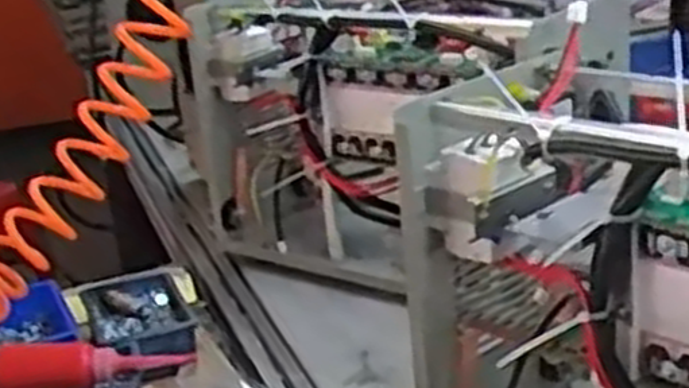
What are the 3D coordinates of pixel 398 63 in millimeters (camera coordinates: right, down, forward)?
(58, -140, 1153)

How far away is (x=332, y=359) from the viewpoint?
1100 millimetres

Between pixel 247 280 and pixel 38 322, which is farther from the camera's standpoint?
pixel 247 280

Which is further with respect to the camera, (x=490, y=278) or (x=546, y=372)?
(x=546, y=372)

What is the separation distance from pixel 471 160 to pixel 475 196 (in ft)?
0.084

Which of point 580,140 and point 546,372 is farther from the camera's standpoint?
point 546,372

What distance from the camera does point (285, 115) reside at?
4.164 ft

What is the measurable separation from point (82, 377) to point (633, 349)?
1.621ft

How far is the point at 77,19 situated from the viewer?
2823mm

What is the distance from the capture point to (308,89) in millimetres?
1222

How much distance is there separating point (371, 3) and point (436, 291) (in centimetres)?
54.2

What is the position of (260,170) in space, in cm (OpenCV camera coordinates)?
(-10.8, -3.0, 138.2)

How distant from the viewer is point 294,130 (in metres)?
1.285

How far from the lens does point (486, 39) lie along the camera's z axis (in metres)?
1.035

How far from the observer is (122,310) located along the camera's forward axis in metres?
1.103

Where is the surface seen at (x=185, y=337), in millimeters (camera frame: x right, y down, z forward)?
(-149, 134, 1004)

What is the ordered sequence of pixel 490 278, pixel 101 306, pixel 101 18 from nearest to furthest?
pixel 490 278, pixel 101 306, pixel 101 18

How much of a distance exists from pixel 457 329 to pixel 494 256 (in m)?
0.097

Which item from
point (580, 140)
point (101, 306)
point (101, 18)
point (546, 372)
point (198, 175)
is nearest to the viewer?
point (580, 140)

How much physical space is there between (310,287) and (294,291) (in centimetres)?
2.2

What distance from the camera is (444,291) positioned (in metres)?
0.813

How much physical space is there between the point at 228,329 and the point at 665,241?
0.609 metres

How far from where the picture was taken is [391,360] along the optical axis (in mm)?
1068
